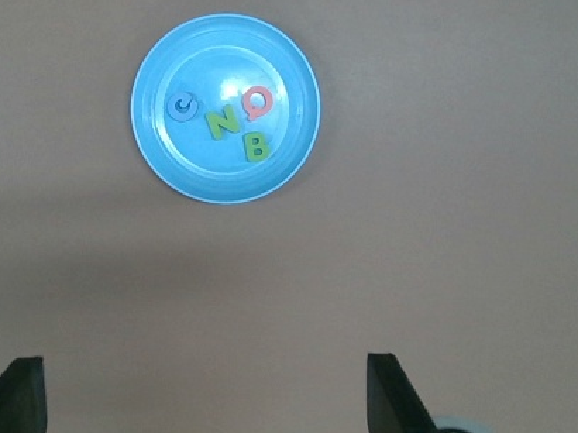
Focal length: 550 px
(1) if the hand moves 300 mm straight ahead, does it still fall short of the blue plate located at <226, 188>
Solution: yep
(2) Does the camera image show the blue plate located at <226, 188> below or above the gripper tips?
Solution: above
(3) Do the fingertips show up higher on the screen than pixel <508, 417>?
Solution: yep
